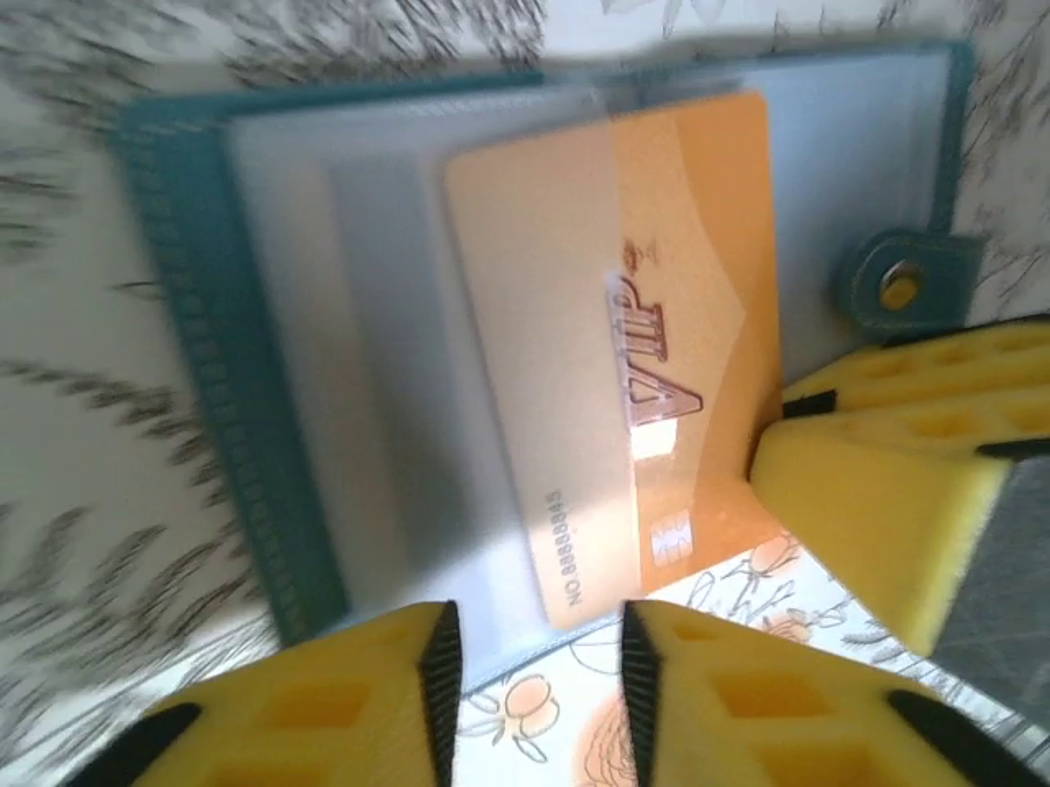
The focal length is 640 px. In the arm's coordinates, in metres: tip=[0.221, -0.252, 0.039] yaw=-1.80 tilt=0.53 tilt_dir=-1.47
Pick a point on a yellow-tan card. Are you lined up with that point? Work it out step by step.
Yellow-tan card: pixel (614, 236)
Spot straight below the gripper: (469, 546)
Error right in the image ≈ 0.022 m
Error up in the image ≈ 0.054 m
Image right, in the arm's axes = (cos(yaw), sin(yaw)) = (cos(-1.80), sin(-1.80)) = (-0.227, -0.974)
Image up, in the arm's axes = (-sin(yaw), cos(yaw)) = (0.974, -0.227)
Move = error right * image right + error up * image up = 0.022 * (-0.227, -0.974) + 0.054 * (0.974, -0.227) = (0.048, -0.034) m
Target = tip + move = (0.221, -0.252) + (0.048, -0.034) = (0.269, -0.286) m
Length of the move = sqrt(0.048^2 + (-0.034)^2) = 0.059 m
Lined up (within 0.02 m)? 0.059 >= 0.02, so no
